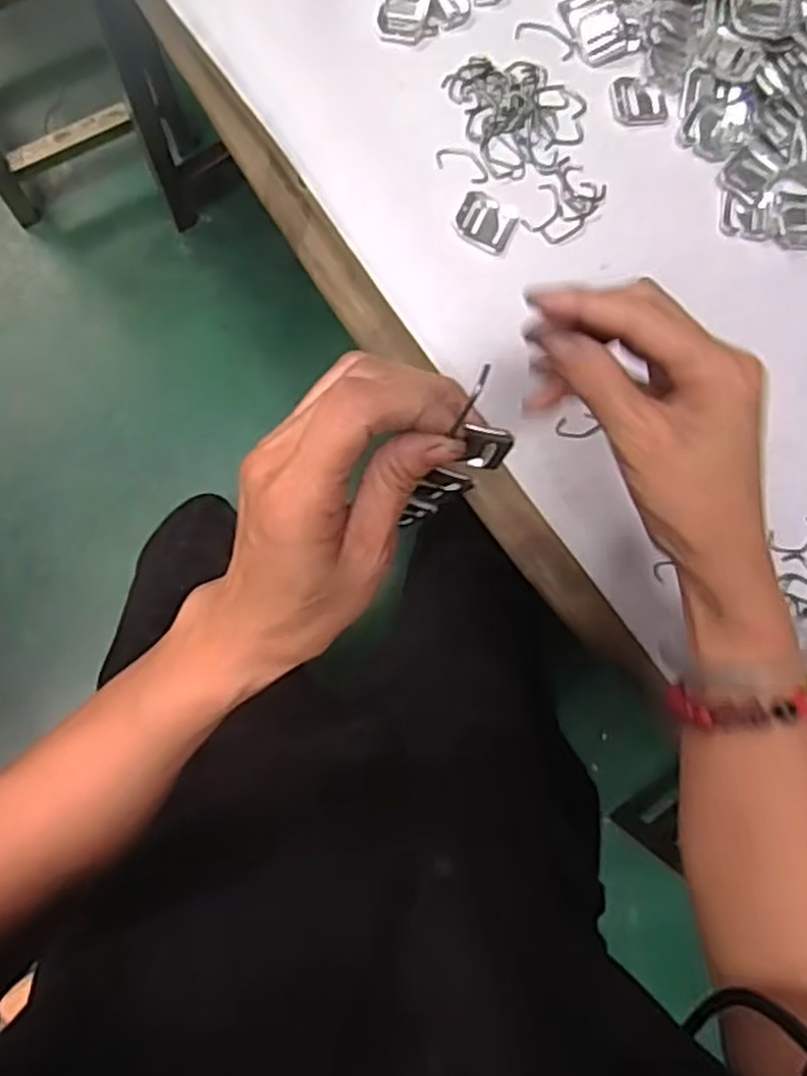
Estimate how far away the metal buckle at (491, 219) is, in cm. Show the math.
Edges: (458, 208), (512, 238)
Actual size ~ 3.7 cm
Apparent size = sqrt((512 - 458)**2 + (238 - 208)**2) = 62 px
Focal length ~ 770 px
Depth = focal length * actual size / apparent size = 770 * 3.7 / 62 = 46.0 cm
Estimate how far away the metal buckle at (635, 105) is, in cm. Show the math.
Edges: (610, 102), (666, 102)
Actual size ~ 3.5 cm
Apparent size = 666 - 610 = 56 px
Depth = focal length * actual size / apparent size = 770 * 3.5 / 56 = 48.1 cm
